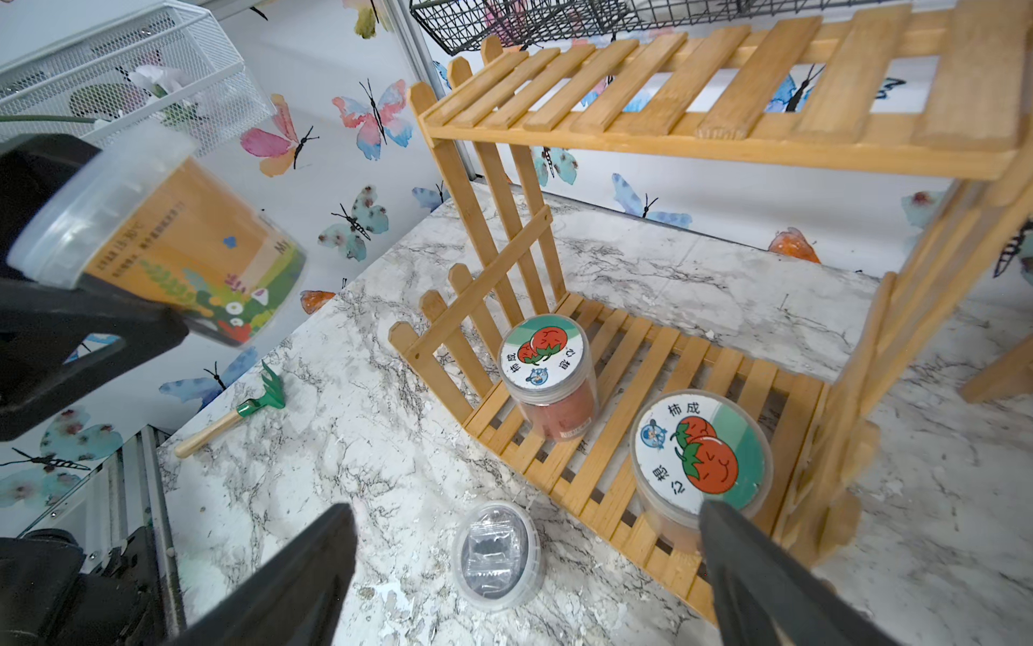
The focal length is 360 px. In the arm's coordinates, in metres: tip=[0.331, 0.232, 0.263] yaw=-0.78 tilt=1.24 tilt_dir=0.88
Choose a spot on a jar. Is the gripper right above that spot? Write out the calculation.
Jar: pixel (547, 350)
Where the gripper would land: (611, 636)
Gap right in the image ≈ -0.015 m
Gap up in the image ≈ 0.175 m
Image right, in the arm's axes = (cos(yaw), sin(yaw)) = (cos(-0.78), sin(-0.78)) = (0.711, -0.703)
Image up, in the arm's axes = (-sin(yaw), cos(yaw)) = (0.703, 0.711)
Move = gap right × image right + gap up × image up = -0.015 × (0.711, -0.703) + 0.175 × (0.703, 0.711) = (0.112, 0.135) m
Goal = tip + move = (0.331, 0.232) + (0.112, 0.135) = (0.443, 0.367) m
Distance to move = √(0.112² + 0.135²) = 0.175 m
Lined up (within 0.02 m)? 0.175 ≥ 0.02, so no
